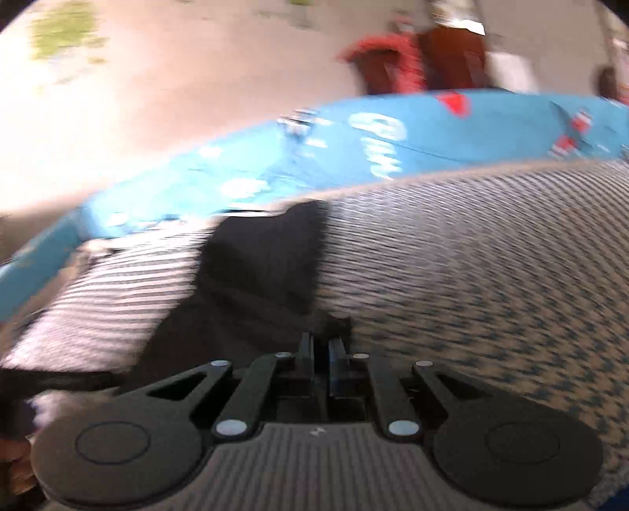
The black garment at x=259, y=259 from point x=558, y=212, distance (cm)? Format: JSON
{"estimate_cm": 48.2}
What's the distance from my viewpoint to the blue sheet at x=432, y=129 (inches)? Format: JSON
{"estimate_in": 19.5}
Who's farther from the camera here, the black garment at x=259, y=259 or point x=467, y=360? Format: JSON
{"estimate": "black garment at x=259, y=259"}
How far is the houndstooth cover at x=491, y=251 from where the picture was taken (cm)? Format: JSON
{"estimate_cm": 32.3}
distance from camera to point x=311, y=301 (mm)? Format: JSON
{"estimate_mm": 329}
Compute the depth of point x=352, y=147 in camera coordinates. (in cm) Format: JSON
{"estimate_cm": 53.6}
